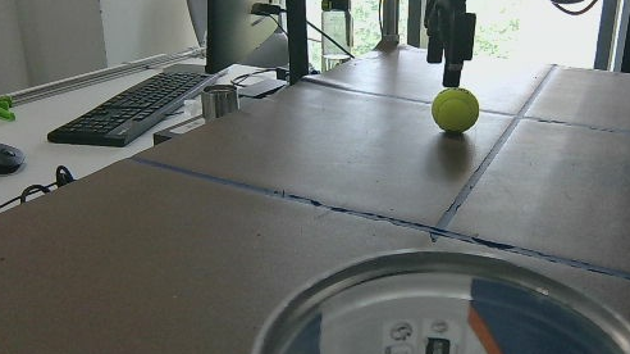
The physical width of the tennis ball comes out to 6.6 cm.
